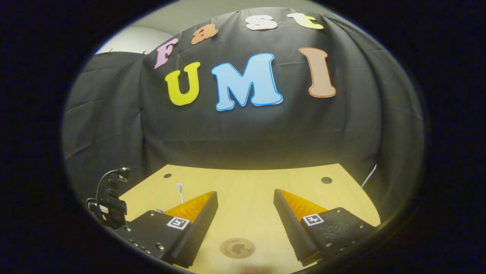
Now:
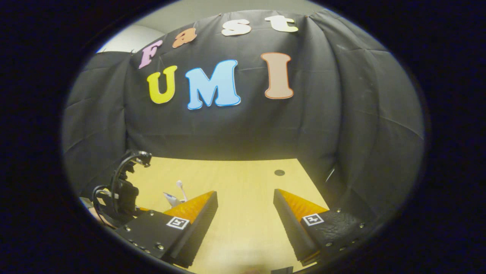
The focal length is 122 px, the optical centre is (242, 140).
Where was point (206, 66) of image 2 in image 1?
[236, 61]
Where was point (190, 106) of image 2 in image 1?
[219, 107]
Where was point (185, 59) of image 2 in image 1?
[208, 55]
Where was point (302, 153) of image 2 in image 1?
[346, 158]
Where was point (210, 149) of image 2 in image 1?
[245, 156]
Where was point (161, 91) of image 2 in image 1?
[182, 91]
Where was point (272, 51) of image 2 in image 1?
[307, 46]
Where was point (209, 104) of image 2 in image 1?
[243, 104]
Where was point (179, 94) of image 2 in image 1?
[205, 93]
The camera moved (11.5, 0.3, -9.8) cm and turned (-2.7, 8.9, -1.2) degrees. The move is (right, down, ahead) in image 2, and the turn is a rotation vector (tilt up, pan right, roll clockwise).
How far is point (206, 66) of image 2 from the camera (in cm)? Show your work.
Match in image 1: (236, 61)
Lens distortion: too large to triangulate
Estimated depth ~ 59.2 cm
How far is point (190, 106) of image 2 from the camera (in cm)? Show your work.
Match in image 1: (219, 107)
Lens distortion: too large to triangulate
Estimated depth ~ 70.1 cm
